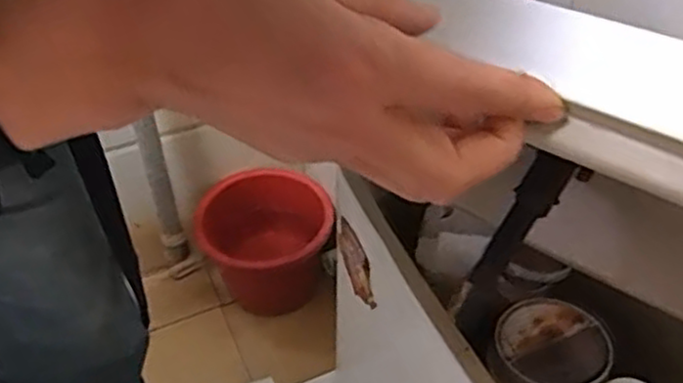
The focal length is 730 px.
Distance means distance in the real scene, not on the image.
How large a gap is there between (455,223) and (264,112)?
0.847ft

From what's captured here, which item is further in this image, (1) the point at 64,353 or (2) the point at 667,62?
(1) the point at 64,353

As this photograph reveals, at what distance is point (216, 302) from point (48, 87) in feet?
3.650

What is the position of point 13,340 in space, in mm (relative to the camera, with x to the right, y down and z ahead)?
(-285, 129, 632)

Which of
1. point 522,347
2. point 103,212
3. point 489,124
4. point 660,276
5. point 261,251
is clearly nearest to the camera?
point 489,124

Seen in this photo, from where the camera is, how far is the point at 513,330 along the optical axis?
0.456 m

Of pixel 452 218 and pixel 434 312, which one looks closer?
pixel 434 312

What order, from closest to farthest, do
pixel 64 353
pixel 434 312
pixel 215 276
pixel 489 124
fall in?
1. pixel 489 124
2. pixel 434 312
3. pixel 64 353
4. pixel 215 276

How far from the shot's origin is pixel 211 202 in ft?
3.934

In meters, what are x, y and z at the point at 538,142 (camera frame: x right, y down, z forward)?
(0.077, -0.019, 0.283)

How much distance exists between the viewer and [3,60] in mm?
239

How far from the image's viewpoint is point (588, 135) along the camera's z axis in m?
0.273

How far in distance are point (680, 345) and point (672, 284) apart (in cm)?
10.5

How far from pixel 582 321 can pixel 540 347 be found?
0.037 metres

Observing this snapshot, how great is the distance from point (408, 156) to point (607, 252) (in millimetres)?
171

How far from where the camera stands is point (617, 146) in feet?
0.876

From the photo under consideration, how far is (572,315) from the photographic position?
467 mm

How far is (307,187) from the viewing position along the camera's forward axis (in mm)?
1290

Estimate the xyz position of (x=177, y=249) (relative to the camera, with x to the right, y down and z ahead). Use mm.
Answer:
(-280, 99, 1245)

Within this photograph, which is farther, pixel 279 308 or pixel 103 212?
pixel 279 308

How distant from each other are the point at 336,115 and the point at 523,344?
0.265 meters

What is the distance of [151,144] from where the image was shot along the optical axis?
3.501ft

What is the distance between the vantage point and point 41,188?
22.08 inches
